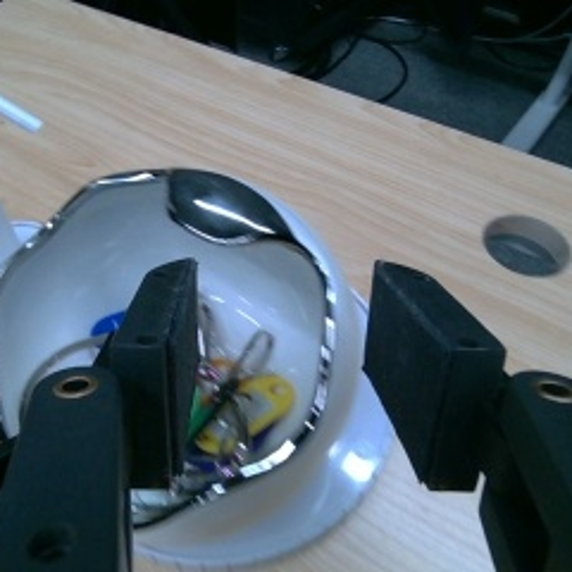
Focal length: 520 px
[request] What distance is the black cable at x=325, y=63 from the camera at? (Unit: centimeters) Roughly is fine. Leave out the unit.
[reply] 160
